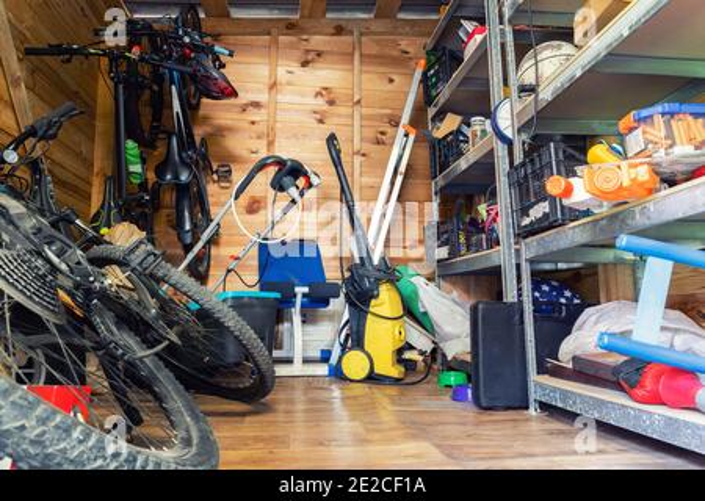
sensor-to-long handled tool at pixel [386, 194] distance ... 2.90 m
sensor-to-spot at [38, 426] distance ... 0.93 m
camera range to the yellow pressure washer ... 2.45 m
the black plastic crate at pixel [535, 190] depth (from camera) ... 1.83 m
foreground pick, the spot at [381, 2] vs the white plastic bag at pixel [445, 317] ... the white plastic bag at pixel [445, 317]
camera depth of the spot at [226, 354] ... 1.79 m
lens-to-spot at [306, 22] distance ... 3.28 m
